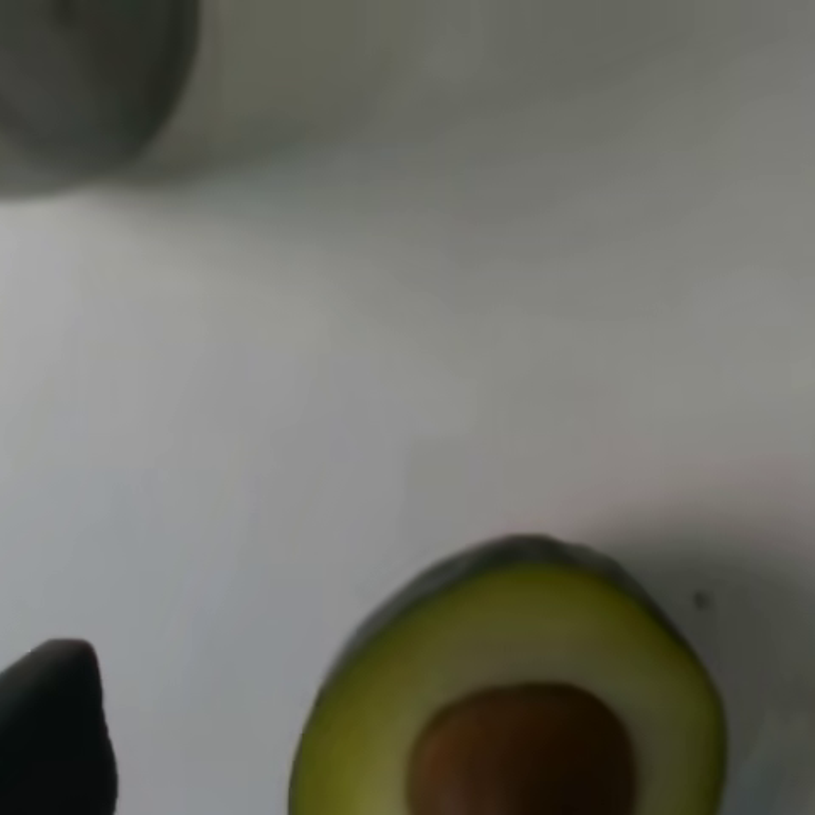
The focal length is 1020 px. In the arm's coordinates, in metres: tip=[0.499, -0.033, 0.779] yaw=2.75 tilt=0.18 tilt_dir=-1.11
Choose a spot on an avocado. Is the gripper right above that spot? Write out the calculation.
Avocado: at (506, 629)
Where the gripper would land: (517, 599)
Error right in the image ≈ -0.001 m
Error up in the image ≈ -0.005 m
Image right, in the arm's axes = (cos(yaw), sin(yaw)) = (cos(2.75), sin(2.75)) = (-0.924, 0.382)
Image up, in the arm's axes = (-sin(yaw), cos(yaw)) = (-0.382, -0.924)
Move = error right × image right + error up × image up = -0.001 × (-0.924, 0.382) + (-0.005) × (-0.382, -0.924) = (0.003, 0.004) m
Target = tip + move = (0.499, -0.033) + (0.003, 0.004) = (0.502, -0.029) m
Length of the move = √(0.003² + 0.004²) = 0.005 m
Lined up (within 0.02 m)? 0.005 < 0.02, so yes
